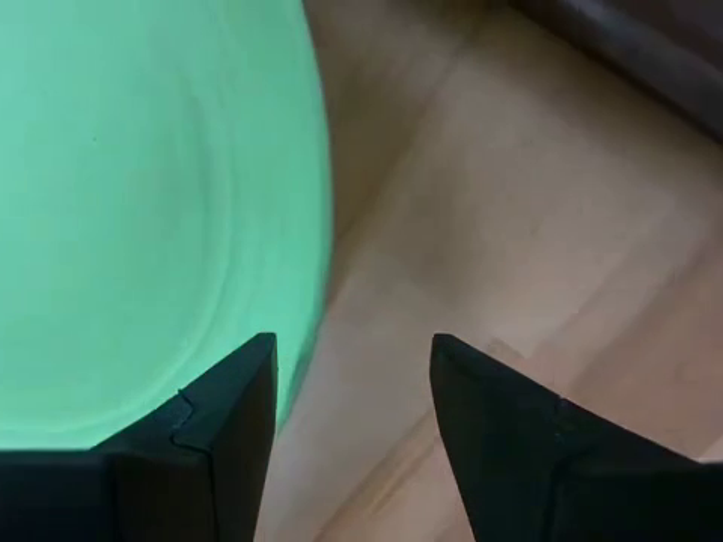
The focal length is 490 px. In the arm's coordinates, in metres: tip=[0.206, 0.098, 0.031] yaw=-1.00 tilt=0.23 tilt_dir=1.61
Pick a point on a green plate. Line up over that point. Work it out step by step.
Green plate: at (80, 187)
Where the gripper would land: (376, 312)
Gap right in the picture ~ -0.090 m
Gap up in the picture ~ 0.036 m
Picture right, in the arm's axes = (cos(yaw), sin(yaw)) = (cos(-1.00), sin(-1.00)) = (0.540, -0.841)
Picture up, in the arm's axes = (-sin(yaw), cos(yaw)) = (0.841, 0.540)
Move = gap right * picture right + gap up * picture up = -0.090 * (0.540, -0.841) + 0.036 * (0.841, 0.540) = (-0.018, 0.095) m
New position = tip + move = (0.206, 0.098) + (-0.018, 0.095) = (0.188, 0.193) m
Length of the move = sqrt((-0.018)**2 + 0.095**2) = 0.097 m
Already lined up (within 0.02 m)? 0.097 >= 0.02, so no
